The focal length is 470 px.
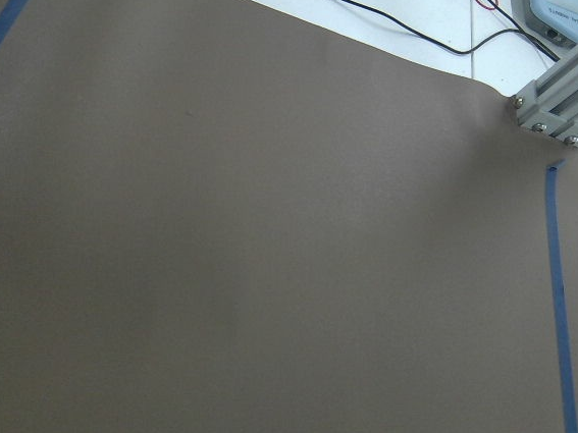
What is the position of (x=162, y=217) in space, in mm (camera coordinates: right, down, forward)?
(-71, 1, 270)

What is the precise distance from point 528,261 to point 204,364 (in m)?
0.24

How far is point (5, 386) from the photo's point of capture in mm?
216

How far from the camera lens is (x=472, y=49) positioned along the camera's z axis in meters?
0.58

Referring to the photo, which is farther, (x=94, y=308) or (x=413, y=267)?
(x=413, y=267)

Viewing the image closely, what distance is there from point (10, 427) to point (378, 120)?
11.20 inches

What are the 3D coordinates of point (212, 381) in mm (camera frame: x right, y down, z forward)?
(-39, 84, 242)

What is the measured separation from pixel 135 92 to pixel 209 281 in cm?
13.0

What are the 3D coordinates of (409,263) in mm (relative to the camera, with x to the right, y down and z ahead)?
(78, 30, 305)

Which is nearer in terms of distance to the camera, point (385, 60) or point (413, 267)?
point (413, 267)

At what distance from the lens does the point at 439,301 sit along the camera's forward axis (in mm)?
300

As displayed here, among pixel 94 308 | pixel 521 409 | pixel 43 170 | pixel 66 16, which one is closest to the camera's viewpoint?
pixel 94 308

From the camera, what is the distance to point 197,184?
284mm

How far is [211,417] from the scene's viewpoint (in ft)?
0.77

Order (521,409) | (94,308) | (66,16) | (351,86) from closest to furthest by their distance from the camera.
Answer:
1. (94,308)
2. (521,409)
3. (66,16)
4. (351,86)

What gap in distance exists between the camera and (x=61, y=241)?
0.25m

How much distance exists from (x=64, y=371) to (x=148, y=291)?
0.172 ft

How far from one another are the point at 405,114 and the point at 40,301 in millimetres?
271

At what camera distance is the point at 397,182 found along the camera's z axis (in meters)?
0.33

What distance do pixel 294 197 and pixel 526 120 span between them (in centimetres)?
21.6

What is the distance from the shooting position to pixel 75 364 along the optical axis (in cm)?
22.8

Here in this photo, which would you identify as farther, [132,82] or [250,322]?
[132,82]

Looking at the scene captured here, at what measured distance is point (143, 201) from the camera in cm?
27.0
